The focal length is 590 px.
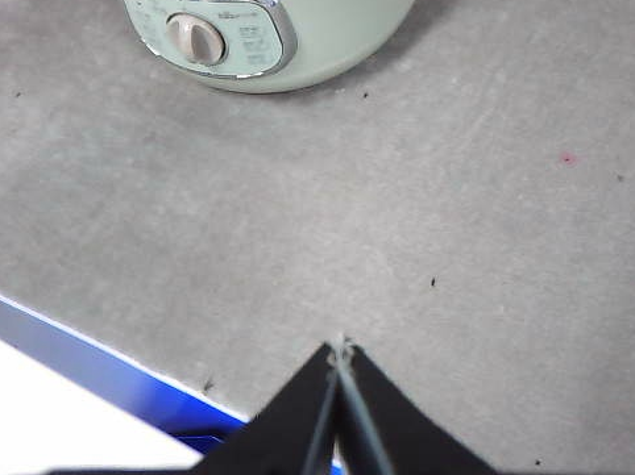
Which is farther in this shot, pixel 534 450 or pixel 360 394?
pixel 534 450

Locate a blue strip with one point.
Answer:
(71,349)

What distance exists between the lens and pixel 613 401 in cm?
34.0

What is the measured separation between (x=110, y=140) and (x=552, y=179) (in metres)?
0.34

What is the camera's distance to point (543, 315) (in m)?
0.37

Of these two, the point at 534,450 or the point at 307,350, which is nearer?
the point at 534,450

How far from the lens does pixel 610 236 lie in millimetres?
382

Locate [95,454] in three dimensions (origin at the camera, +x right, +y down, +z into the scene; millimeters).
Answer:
(-135, 133, 371)

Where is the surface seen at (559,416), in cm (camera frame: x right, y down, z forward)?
(14.2, 10.5, 34.2)

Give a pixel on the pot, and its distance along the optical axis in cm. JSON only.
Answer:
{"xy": [308, 7], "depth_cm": 38.5}

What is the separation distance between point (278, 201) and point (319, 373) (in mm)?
330

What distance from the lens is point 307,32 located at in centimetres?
40.0

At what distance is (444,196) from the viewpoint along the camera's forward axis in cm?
41.5

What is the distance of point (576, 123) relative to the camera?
42.2 centimetres

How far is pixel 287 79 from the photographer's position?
17.25 inches

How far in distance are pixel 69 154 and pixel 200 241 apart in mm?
141

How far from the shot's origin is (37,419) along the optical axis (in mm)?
386

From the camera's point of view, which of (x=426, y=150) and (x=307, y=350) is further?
(x=426, y=150)

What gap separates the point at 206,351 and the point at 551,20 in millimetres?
363
